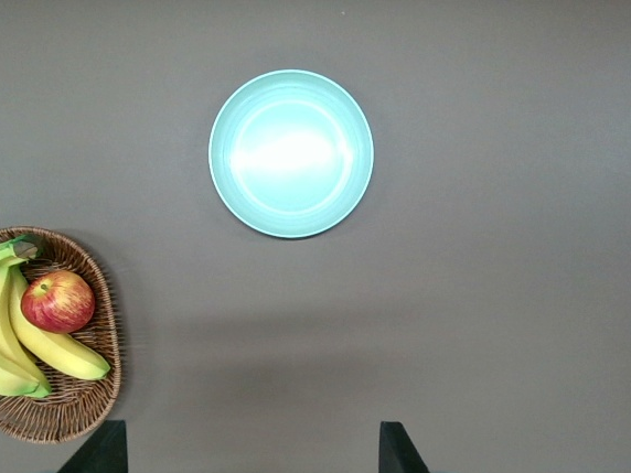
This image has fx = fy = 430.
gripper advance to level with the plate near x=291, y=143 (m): 0.378
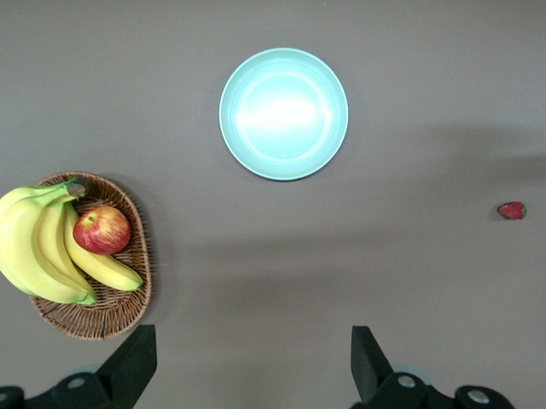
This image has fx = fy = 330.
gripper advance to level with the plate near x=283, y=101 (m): 0.372
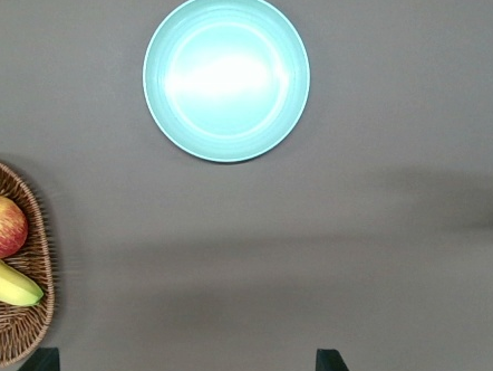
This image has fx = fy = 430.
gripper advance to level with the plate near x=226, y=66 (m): 0.378
